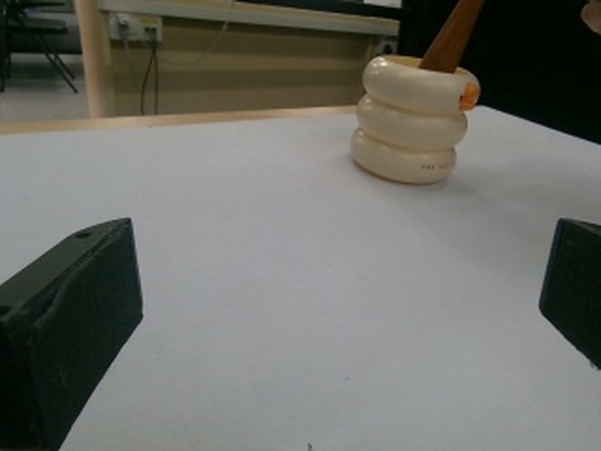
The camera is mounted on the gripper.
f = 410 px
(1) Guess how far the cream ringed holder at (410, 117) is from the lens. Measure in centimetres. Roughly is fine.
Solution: 35 centimetres
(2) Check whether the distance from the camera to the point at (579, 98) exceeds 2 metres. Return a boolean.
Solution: false
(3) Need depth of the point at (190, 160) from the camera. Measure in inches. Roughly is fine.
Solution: 14 inches
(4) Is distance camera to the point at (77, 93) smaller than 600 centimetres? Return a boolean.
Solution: true
